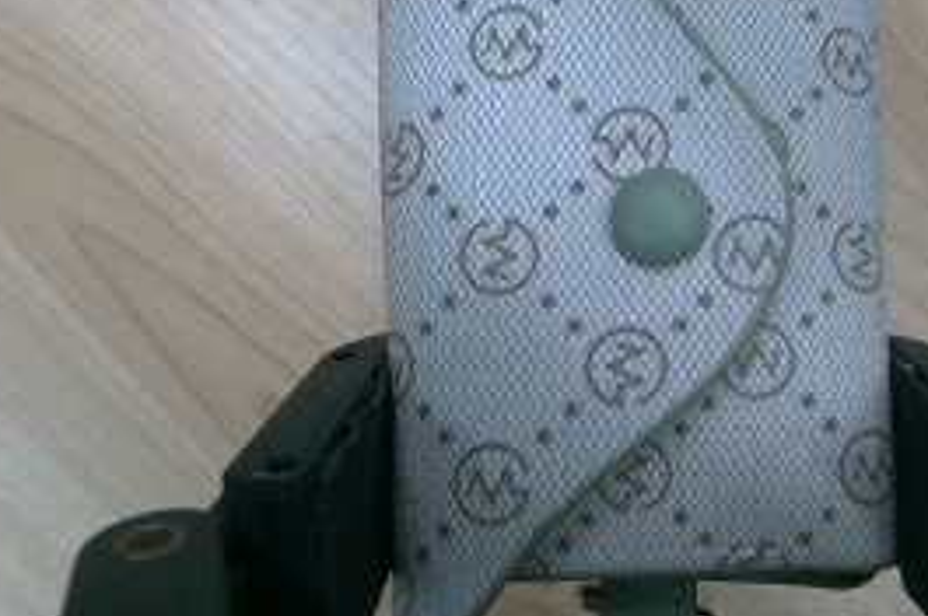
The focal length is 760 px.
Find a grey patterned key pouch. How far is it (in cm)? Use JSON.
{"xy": [628, 96], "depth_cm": 7.3}
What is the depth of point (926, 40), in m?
0.168
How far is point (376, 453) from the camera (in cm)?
7.7
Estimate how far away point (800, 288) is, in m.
0.074
